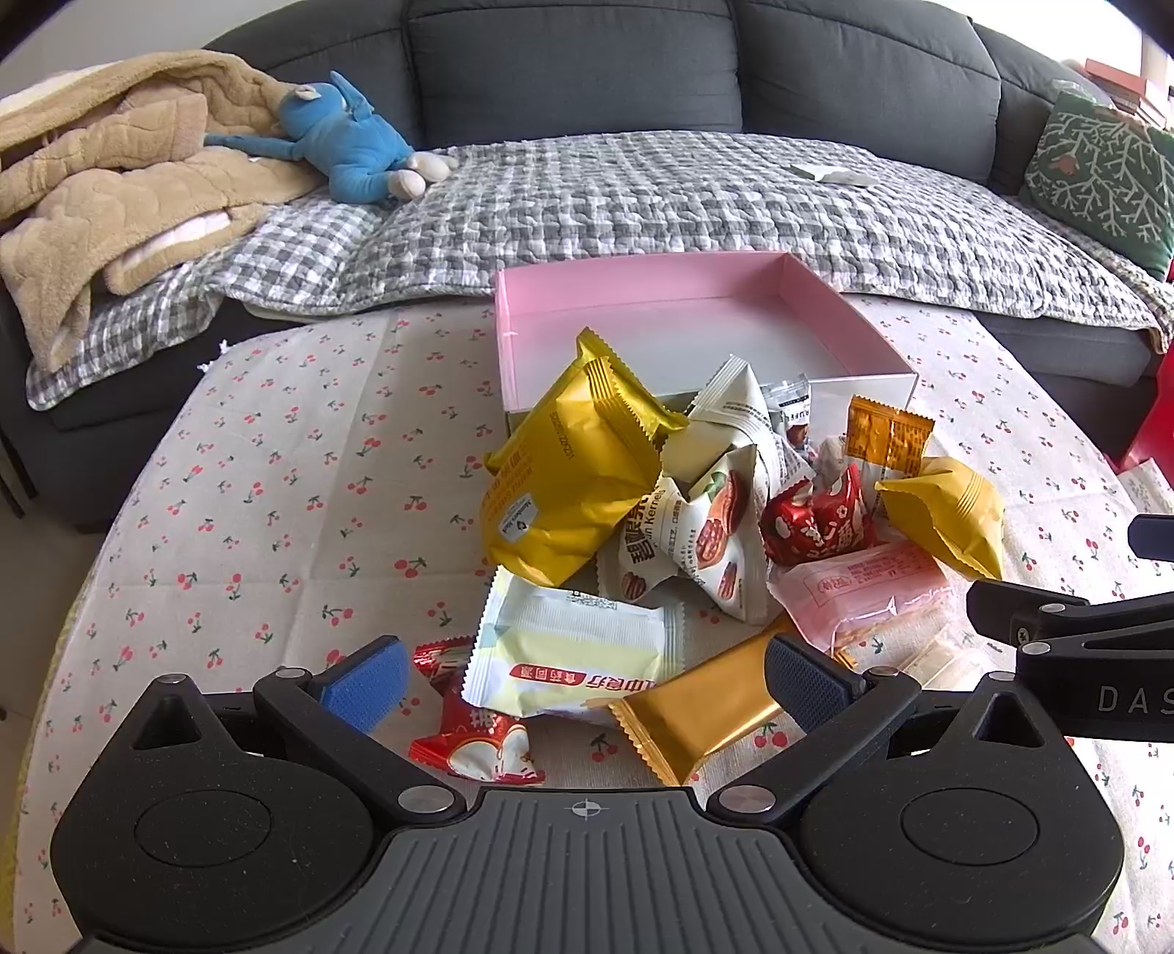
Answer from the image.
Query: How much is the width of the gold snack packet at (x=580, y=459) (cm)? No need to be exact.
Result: roughly 6 cm
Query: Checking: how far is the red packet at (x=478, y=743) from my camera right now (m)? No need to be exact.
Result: roughly 0.18 m
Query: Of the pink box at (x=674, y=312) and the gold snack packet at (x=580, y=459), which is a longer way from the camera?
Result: the pink box
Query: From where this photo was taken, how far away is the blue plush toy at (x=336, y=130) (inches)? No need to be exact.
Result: roughly 23 in
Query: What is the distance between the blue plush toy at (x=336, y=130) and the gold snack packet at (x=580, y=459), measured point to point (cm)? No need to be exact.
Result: roughly 74 cm
